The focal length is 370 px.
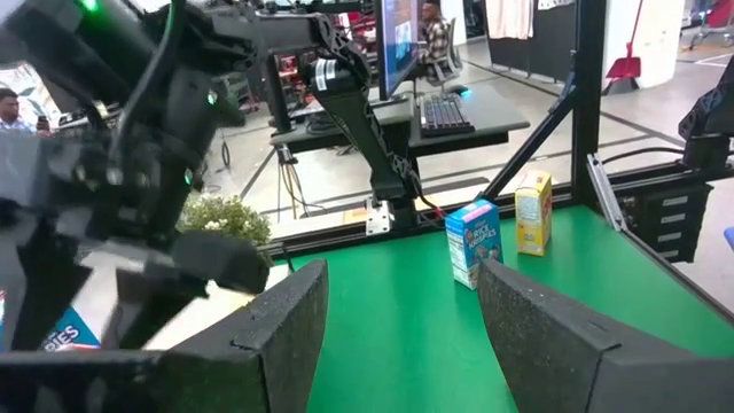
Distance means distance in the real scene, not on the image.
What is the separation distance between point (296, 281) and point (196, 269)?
0.13m

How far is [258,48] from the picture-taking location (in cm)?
29.7

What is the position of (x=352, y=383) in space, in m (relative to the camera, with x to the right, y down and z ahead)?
(-0.023, 0.226, 0.482)

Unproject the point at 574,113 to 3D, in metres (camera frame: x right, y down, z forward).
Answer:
(0.369, -0.176, 0.669)

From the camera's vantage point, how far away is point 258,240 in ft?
1.79

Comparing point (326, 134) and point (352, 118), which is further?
point (326, 134)

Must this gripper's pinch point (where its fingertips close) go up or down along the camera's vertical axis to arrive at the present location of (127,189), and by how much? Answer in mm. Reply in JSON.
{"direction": "up", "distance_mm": 30}

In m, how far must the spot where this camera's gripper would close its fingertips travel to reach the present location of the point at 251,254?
0.13

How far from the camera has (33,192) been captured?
16.8 cm

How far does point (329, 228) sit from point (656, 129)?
332.8 cm

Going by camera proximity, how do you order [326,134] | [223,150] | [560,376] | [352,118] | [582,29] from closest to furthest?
[560,376] < [352,118] < [582,29] < [326,134] < [223,150]

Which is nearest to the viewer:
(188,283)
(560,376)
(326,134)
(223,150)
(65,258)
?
(560,376)

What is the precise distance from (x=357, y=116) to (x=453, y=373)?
37.3 centimetres

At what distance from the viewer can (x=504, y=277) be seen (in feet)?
0.30

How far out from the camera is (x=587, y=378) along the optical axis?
60 millimetres

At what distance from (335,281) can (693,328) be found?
0.52m

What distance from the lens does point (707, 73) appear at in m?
3.88

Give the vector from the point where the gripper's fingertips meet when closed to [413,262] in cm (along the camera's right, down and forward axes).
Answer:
(6.9, 7.7, 57.4)

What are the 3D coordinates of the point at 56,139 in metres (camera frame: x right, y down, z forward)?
(-0.144, -0.032, 0.169)

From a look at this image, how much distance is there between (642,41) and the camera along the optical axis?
372.9 centimetres

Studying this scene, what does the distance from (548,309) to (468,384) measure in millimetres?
426

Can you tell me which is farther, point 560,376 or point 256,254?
point 256,254

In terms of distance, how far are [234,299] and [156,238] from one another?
24.9cm

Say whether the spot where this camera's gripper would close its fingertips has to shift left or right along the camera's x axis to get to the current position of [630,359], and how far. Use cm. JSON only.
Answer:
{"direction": "right", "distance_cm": 2.8}

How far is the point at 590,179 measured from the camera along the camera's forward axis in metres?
0.71

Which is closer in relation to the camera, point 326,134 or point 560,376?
point 560,376

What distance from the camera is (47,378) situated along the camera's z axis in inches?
1.40
